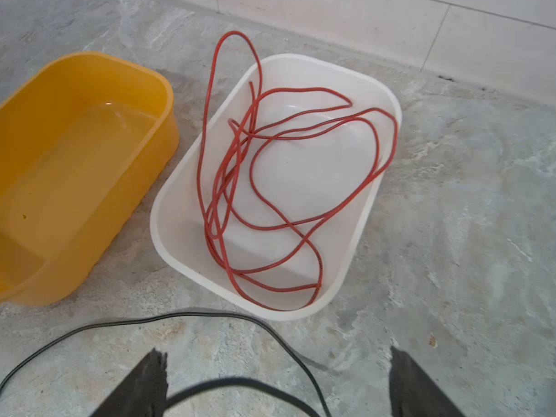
Need the left-right offset of the yellow tub at <138, 184> wrt the fingertips. 13.0 centimeters left.
Need the left-right offset of the white tub at <323, 68> wrt the fingertips. 5.5 centimeters right.
